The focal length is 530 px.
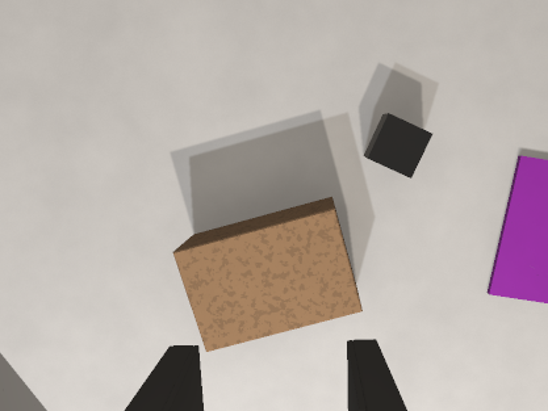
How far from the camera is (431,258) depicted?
371 mm

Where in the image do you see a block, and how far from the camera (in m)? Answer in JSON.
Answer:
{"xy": [397, 145], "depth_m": 0.331}

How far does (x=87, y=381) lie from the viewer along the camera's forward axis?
0.41 meters

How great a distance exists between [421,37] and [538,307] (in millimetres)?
210

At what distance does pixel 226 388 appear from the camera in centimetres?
39.8

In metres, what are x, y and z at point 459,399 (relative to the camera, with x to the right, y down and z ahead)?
(0.140, 0.147, 0.384)

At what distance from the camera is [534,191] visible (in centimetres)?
35.3

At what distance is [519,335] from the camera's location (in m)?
0.37

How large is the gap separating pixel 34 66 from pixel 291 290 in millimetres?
229

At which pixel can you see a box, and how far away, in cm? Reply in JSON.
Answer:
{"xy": [268, 275], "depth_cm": 32.4}

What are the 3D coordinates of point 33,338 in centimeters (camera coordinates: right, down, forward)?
(-17.6, 9.9, 40.4)

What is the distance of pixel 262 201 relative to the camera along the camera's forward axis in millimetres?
375

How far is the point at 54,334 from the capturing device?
1.321 ft

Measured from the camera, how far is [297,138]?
36.7 centimetres

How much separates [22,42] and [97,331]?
206 millimetres
